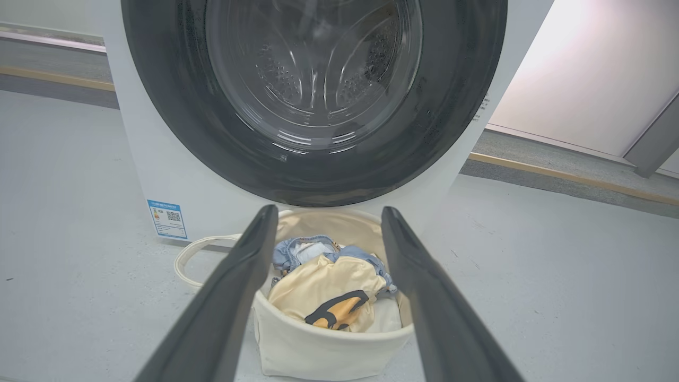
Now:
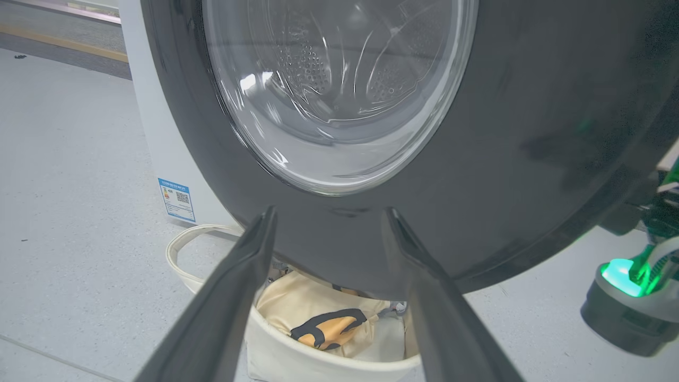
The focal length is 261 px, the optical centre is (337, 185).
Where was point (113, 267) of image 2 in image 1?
[110, 293]
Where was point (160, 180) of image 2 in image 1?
[149, 202]
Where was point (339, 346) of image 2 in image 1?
[348, 325]
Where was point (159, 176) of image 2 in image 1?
[148, 198]
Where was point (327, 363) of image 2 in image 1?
[341, 340]
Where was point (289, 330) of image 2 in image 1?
[303, 318]
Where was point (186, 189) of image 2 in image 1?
[177, 207]
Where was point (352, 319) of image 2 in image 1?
[357, 299]
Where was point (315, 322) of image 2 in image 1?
[326, 307]
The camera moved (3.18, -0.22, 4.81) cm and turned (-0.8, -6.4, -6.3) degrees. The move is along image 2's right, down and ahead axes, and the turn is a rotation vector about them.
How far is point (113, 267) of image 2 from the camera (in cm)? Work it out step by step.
Same point in image 1: (110, 293)
Lens distortion: too large to triangulate
Depth: about 50.4 cm
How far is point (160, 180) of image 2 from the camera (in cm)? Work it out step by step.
Same point in image 1: (149, 202)
Lens distortion: small
Without the rotation = (149, 202) rotated by (0.8, 6.4, 6.3) degrees = (190, 180)
Disparity in x = 190 - 160 = 30 px
Pixels from centre = 190 - 337 = -147 px
Depth = (focal length * move right - pixels from centre * move ahead) / disparity = (261 * 3.18 - (-147) * 4.81) / 30 = (829.98 - (-707.07)) / 30 = 1537.05 / 30 = 51.2 cm
